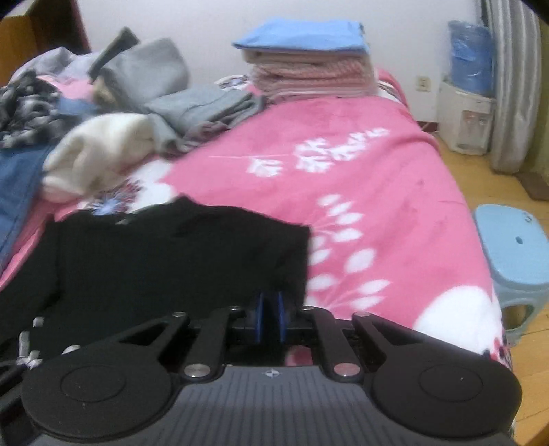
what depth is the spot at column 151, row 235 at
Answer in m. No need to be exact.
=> approximately 0.23 meters
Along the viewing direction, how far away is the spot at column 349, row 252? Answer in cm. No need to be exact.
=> approximately 17 centimeters
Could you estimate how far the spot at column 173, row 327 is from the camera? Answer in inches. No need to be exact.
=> approximately 3 inches
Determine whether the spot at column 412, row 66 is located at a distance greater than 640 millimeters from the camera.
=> yes
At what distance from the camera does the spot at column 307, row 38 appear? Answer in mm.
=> approximately 361 millimeters
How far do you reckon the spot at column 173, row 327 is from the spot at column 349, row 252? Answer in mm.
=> approximately 130 millimeters
